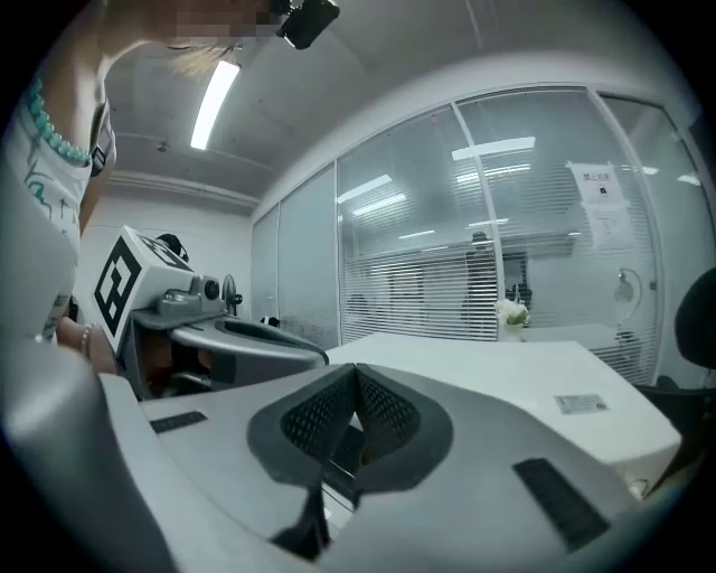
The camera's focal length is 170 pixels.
[request] Ranking the point at (405, 291) and the point at (356, 134) by distance from the camera, which comes out farther? Answer in a sentence.
[reply] The point at (356, 134) sits farther back.
[request] Estimate how far from the lens the point at (226, 282) is. Roughly is fine. Answer in a sentence.
[reply] I'd estimate 239 centimeters.
[request] What's the distance between the point at (356, 134) and the point at (302, 246)? Roughly is fine. Answer in a sentence.
[reply] They're about 120 centimeters apart.
[request] How much distance separates the camera from the point at (404, 312)? Roughly is fine. Answer in a sentence.
[reply] The depth is 100 centimeters.
[request] Is it the case that the point at (232, 235) lies farther from the camera than the point at (302, 246)?
[reply] Yes
